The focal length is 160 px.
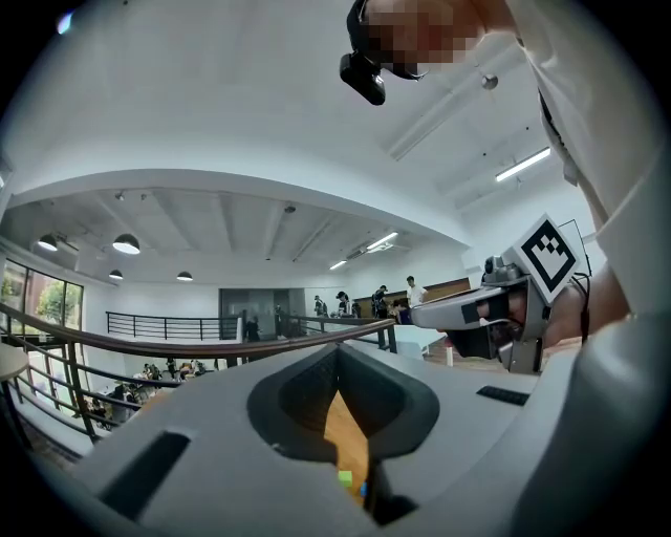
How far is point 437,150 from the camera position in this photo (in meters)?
2.199

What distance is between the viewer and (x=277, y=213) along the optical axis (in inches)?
142.70

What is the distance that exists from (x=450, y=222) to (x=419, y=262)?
2250 millimetres

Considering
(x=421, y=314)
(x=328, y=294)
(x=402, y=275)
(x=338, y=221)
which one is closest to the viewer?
(x=421, y=314)

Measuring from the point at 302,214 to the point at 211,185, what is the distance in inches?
121.97

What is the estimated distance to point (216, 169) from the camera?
0.887 m

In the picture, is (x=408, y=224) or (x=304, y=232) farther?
(x=304, y=232)

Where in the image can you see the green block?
(343, 477)

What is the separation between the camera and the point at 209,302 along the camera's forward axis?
498.8 cm

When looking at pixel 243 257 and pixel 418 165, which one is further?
pixel 243 257

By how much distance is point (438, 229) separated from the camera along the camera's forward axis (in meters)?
2.449

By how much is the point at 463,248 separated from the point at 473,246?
36.5cm

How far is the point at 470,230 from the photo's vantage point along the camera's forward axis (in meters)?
3.552

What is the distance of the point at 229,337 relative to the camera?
16.889 ft

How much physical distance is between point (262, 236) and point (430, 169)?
499.8 cm

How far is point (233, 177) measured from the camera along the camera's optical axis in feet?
3.208

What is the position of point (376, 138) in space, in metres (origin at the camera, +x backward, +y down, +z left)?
(-2.128, -2.072, -0.663)

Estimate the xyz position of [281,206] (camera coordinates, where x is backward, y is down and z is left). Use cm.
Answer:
(-340.5, -138.7, 124.5)
